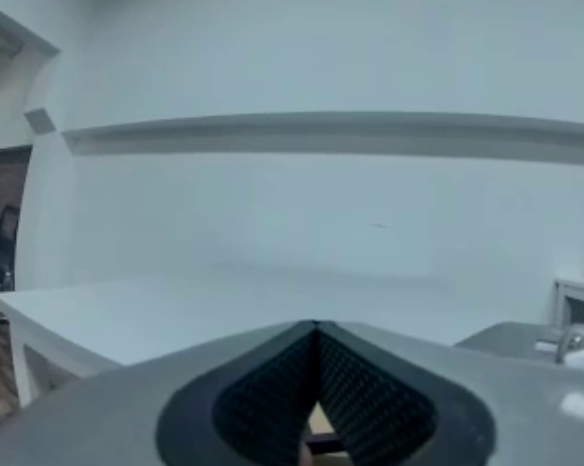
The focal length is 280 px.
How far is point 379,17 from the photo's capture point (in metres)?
1.03

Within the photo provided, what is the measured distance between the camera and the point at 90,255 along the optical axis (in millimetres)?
1686

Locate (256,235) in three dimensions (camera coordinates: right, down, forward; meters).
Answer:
(-0.173, 0.015, 1.342)

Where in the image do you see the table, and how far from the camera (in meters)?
(144, 310), 0.502 meters

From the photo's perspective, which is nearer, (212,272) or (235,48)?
(212,272)

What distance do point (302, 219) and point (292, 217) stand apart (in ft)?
0.15

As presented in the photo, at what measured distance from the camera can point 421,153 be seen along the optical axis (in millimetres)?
1126

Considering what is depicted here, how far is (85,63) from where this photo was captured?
1.60 metres

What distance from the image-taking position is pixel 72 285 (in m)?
1.75

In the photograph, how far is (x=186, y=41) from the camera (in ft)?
4.34

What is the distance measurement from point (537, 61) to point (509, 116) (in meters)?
0.35

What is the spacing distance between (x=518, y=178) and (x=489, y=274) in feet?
1.48

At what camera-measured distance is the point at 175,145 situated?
1.49 m

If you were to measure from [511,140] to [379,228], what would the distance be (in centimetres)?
75.3

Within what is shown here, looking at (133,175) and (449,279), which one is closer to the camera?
(449,279)

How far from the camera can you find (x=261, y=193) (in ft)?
4.38

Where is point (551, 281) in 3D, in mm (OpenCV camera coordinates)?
(1150, 270, 965)
